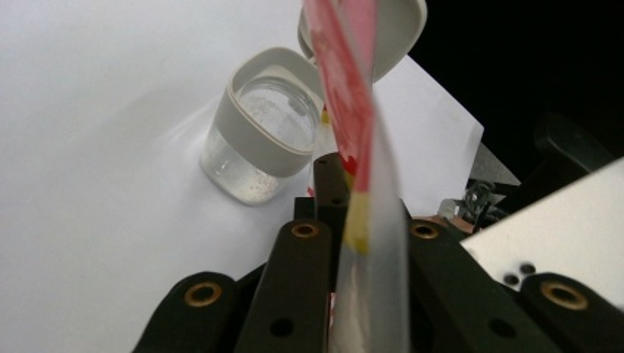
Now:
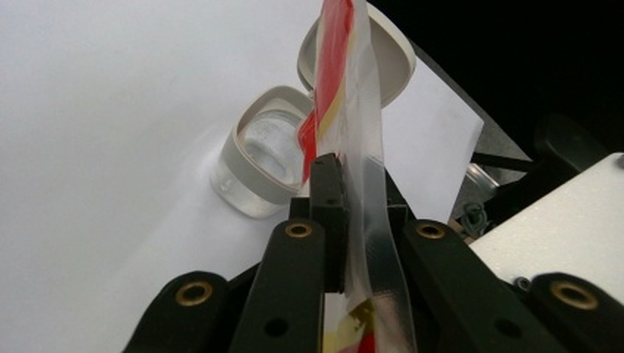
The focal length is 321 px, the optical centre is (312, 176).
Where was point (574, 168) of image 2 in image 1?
[581, 166]
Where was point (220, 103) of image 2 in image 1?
[214, 88]
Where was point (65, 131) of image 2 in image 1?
[41, 102]
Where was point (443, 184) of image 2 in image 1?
[447, 184]
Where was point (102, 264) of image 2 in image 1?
[70, 247]
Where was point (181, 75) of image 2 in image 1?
[174, 58]
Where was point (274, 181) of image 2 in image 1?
[274, 142]
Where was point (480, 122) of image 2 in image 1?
[480, 128]
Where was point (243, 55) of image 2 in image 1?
[239, 44]
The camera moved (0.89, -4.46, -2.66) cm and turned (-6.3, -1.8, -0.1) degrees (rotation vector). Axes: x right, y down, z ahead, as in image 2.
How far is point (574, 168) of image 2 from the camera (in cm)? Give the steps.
Same point in image 1: (581, 166)
Lens distortion: small
Corrected for the turn = (581, 166) rotated by (6.3, 1.8, 0.1) degrees = (601, 130)
Parallax in y = 130 − 168 = -38 px
Pixels from centre = 130 − 176 = -46 px
Depth = (focal length × move down − pixels from centre × move ahead) / parallax = (321 × (-4.46) − (-46) × (-2.66)) / (-38) = (-1431.66 − 122.36) / (-38) = -1554.02 / (-38) = 40.9 cm
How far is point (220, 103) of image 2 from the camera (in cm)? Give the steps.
Same point in image 1: (214, 88)
Lens distortion: small
Corrected for the turn = (214, 88) rotated by (6.3, 1.8, 0.1) degrees = (222, 50)
Parallax in y = 50 − 103 = -53 px
Pixels from centre = 50 − 176 = -126 px
Depth = (focal length × move down − pixels from centre × move ahead) / parallax = (321 × (-4.46) − (-126) × (-2.66)) / (-53) = (-1431.66 − 335.16) / (-53) = -1766.82 / (-53) = 33.3 cm
